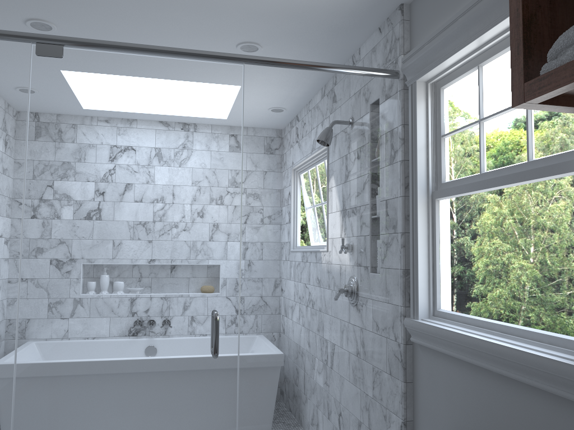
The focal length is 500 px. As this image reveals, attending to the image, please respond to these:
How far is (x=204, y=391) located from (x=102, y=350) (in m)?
1.34

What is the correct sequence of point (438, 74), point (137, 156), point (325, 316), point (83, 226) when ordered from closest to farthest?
point (438, 74)
point (325, 316)
point (83, 226)
point (137, 156)

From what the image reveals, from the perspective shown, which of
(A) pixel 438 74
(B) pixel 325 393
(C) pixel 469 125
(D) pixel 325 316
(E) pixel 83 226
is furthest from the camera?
(E) pixel 83 226

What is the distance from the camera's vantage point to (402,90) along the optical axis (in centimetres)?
224

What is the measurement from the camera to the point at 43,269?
5.76 m

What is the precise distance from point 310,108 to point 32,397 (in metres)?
4.82

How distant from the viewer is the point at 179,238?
20.6 ft

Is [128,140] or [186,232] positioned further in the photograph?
[128,140]

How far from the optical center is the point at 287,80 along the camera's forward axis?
675 centimetres

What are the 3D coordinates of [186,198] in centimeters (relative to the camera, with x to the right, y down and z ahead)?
(-133, -22, 659)

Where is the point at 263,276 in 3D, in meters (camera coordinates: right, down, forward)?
(-0.31, 0.80, 6.41)

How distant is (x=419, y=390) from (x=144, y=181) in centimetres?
521

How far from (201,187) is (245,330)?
79.5 inches

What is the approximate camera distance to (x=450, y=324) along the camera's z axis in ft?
6.27

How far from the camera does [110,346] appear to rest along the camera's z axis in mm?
5439

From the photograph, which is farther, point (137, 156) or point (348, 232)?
point (137, 156)

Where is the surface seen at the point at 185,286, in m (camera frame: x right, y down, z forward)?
(-1.24, 0.88, 6.10)

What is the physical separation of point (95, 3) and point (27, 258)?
14.3 feet

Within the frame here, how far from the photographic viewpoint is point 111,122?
22.4 feet

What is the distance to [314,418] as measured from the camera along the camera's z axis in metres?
5.04

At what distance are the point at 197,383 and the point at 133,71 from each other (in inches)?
152

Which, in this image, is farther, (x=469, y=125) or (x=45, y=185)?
(x=45, y=185)

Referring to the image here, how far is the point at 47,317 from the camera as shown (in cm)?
552
